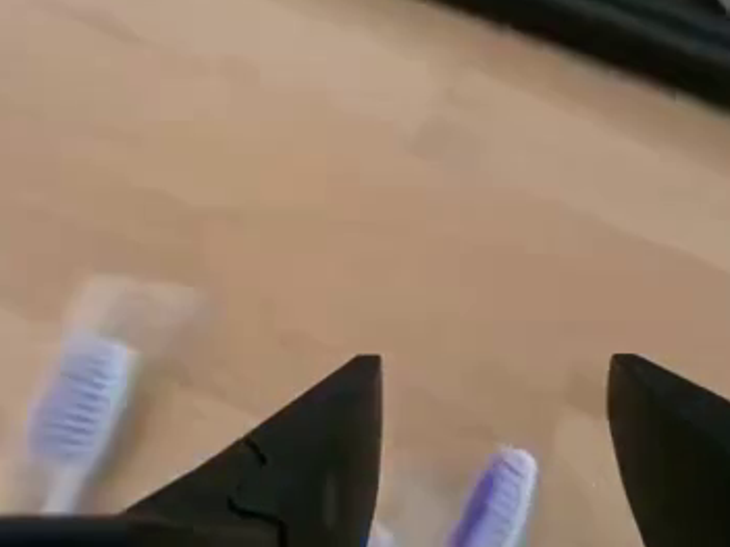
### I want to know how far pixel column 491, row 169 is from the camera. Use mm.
214 mm.

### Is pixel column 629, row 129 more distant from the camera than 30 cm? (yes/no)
No.

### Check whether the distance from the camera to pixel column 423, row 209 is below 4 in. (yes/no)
No.

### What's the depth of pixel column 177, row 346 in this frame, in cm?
18.5 cm.

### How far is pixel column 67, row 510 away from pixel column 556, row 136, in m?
0.178 m.

